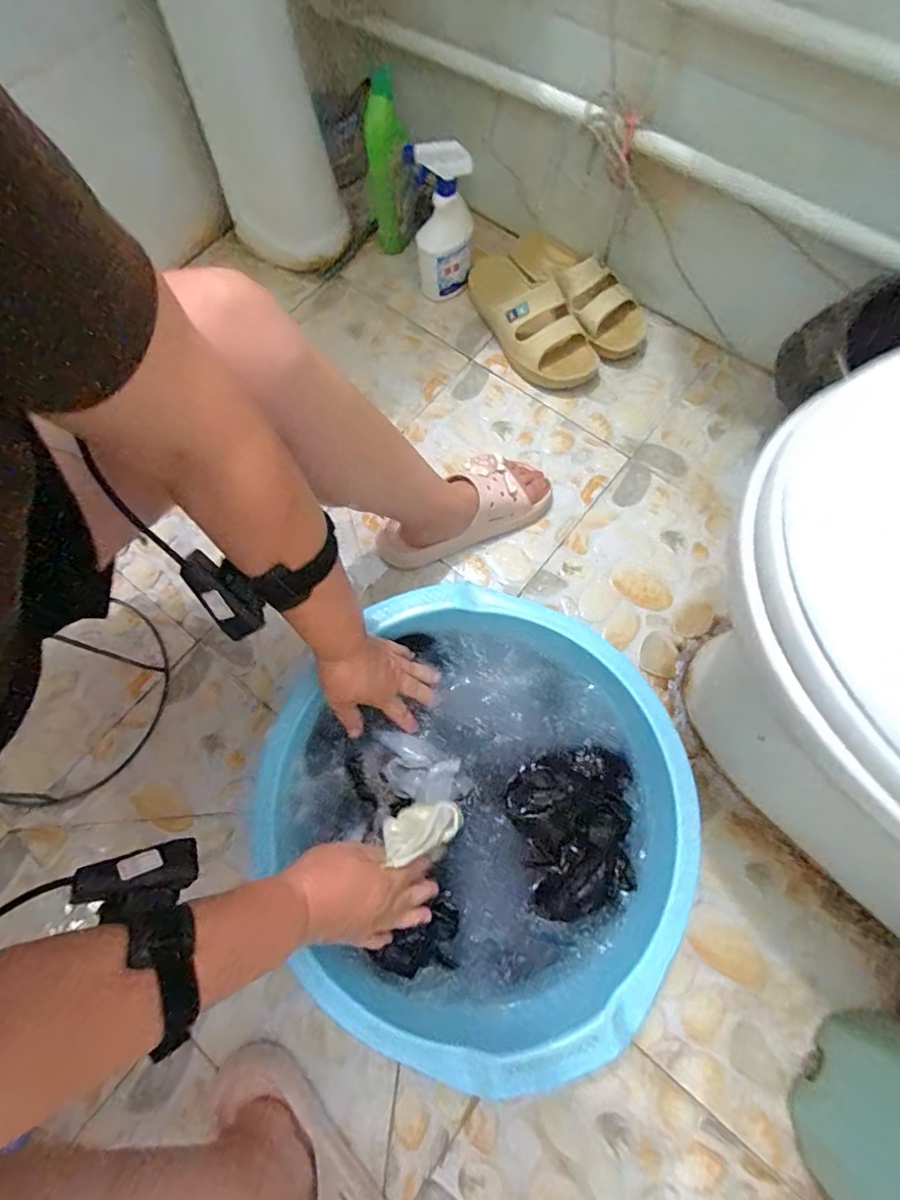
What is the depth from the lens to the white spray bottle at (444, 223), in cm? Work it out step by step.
Edge pixels: (435, 141), (456, 294)
True span across the line of sight: about 23.1 cm
Span in pixels = sqrt((456 - 435)^2 + (294 - 141)^2) = 154 px
Focal length: about 520 px
Depth = focal length * true span / span in pixels = 520 * 23.1 / 154 = 78.0 cm
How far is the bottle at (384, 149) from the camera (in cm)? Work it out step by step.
Edge pixels: (383, 67), (386, 252)
True span across the line of sight: about 30.1 cm
Span in pixels = sqrt((386 - 383)^2 + (252 - 67)^2) = 185 px
Depth = focal length * true span / span in pixels = 520 * 30.1 / 185 = 84.6 cm
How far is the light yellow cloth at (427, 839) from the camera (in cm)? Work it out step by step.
Edge pixels: (382, 843), (462, 817)
True span across the line of sight: about 7.5 cm
Span in pixels = sqrt((462 - 382)^2 + (843 - 817)^2) = 84 px
Depth = focal length * true span / span in pixels = 520 * 7.5 / 84 = 46.4 cm
